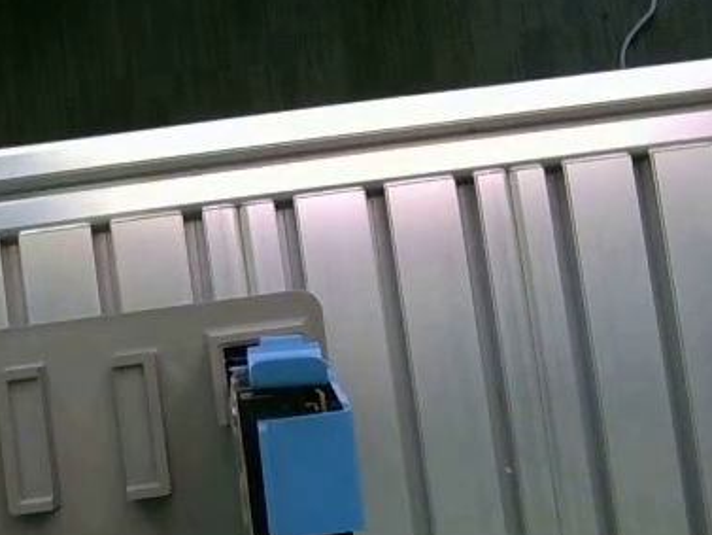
1. What's the range from the camera to the dark floor at pixel [38, 8]?
1. 176 centimetres
2. 278 centimetres
3. 439 centimetres
4. 112 centimetres
4
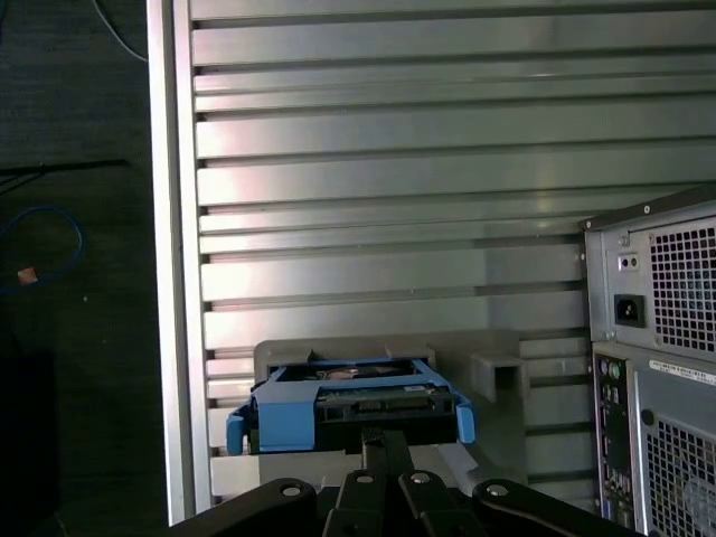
2. What's the range from the camera to the spot at pixel [441, 190]?
1. 37 centimetres
2. 94 centimetres
3. 150 centimetres
4. 59 centimetres
1
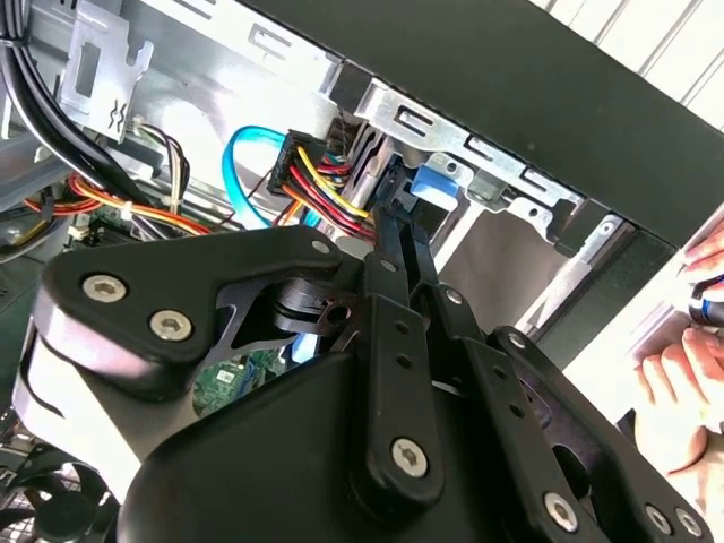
3. What's the range from the camera to the spot at pixel [714, 118]?
1. 124 centimetres
2. 62 centimetres
3. 31 centimetres
4. 247 centimetres
3
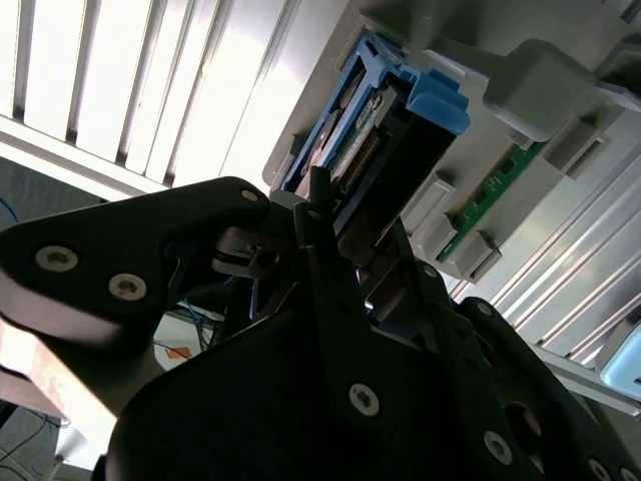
4. What's the range from the camera to the spot at pixel [109, 316]?
1. 6 centimetres
2. 10 centimetres
1
